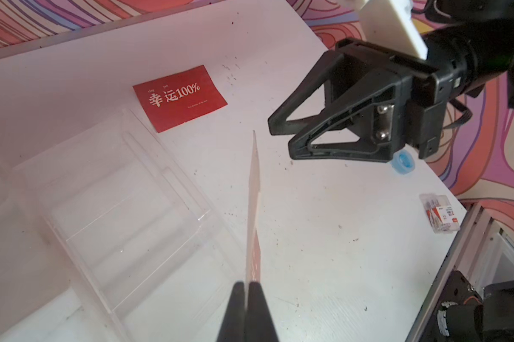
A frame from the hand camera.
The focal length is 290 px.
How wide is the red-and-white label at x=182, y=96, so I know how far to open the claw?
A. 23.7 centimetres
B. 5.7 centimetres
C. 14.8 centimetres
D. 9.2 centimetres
D
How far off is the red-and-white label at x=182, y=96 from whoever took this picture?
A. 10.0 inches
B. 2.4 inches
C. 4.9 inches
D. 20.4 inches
D
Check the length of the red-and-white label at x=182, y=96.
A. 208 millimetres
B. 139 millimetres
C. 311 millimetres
B
